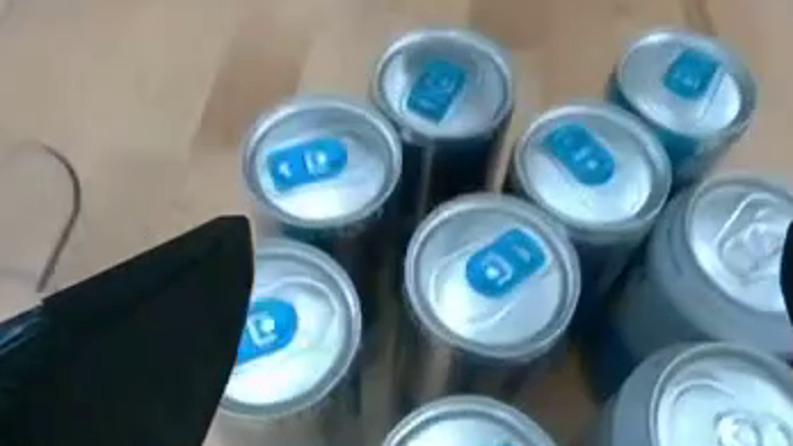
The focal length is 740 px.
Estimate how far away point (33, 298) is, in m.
0.340
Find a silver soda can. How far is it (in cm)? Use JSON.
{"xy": [682, 83], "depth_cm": 27.0}
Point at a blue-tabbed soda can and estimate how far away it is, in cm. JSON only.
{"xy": [444, 72], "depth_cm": 26.5}
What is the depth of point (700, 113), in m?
0.264
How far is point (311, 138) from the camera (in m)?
0.246
